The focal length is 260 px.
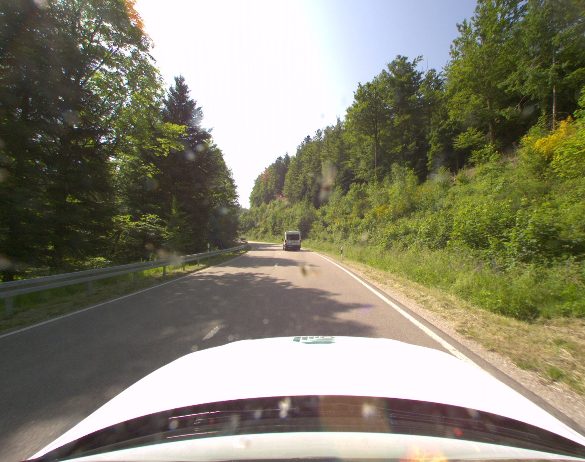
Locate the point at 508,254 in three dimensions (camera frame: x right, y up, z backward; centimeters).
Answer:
(682, -73, -763)

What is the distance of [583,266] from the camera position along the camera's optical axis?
5270 millimetres

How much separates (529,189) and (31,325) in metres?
20.2

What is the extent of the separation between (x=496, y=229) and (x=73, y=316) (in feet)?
42.0

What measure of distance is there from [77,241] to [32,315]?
7668 mm

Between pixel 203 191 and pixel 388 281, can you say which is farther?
pixel 203 191

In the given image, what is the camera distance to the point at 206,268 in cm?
1519

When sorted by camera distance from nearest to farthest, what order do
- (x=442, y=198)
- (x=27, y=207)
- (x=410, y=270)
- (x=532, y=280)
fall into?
(x=532, y=280) → (x=410, y=270) → (x=27, y=207) → (x=442, y=198)

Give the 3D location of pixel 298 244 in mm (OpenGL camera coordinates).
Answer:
(896, -1657, -31458)

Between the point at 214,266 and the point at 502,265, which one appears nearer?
the point at 502,265

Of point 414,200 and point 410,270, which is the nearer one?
point 410,270

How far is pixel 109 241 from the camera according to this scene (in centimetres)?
1412

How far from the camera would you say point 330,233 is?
43.2 meters

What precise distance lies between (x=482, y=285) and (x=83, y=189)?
17.1 meters

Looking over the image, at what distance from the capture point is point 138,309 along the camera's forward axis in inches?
249

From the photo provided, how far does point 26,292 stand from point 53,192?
384 inches

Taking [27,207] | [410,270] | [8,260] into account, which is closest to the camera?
[410,270]

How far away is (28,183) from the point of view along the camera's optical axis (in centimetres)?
1487

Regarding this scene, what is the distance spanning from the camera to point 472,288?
6.59 meters

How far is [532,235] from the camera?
662cm

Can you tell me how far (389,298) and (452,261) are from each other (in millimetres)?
4250

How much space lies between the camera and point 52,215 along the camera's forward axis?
13011 millimetres

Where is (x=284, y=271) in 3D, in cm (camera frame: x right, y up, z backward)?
(-32, -194, -1238)
